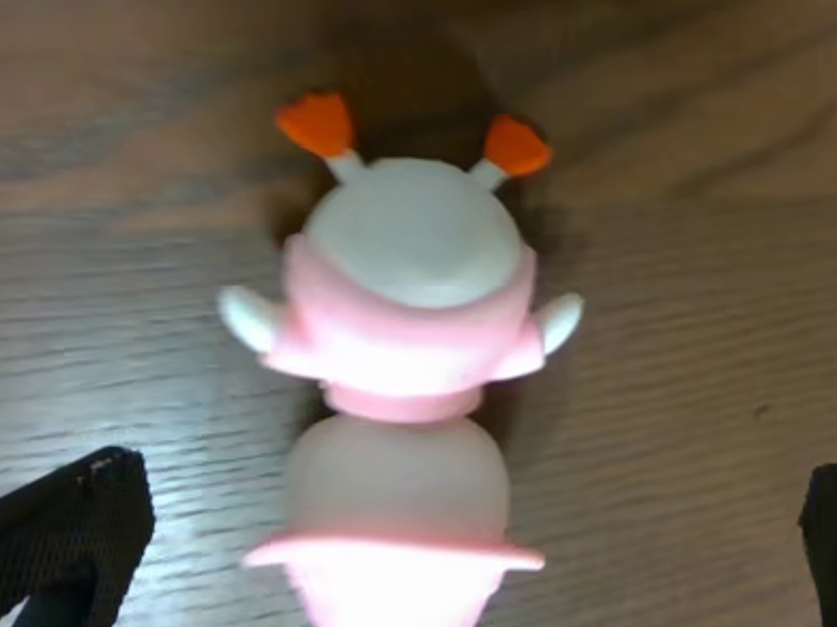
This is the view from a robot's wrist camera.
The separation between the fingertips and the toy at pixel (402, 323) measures 4.8 cm.
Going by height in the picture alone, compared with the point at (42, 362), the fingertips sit lower.
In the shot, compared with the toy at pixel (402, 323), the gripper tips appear lower.
